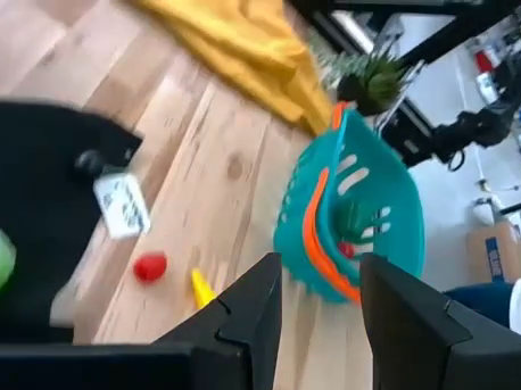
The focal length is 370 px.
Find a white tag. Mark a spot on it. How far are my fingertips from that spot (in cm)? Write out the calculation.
Where the fingertips would meet: pixel (327, 272), depth ≈ 11.0 cm
White tag: pixel (117, 192), depth ≈ 30.3 cm
Ahead = object depth - fingertip depth = 30.3 - 11.0 = 19.3 cm
Right of the fingertips ≈ -15.5 cm
Down from the fingertips ≈ -3.2 cm
Total distance = √(ahead² + right² + down²) = √(19.3² + (-15.5)² + (-3.2)²) = 25.0 cm
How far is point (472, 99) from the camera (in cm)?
504.8
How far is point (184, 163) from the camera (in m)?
0.37
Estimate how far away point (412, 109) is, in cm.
85.5
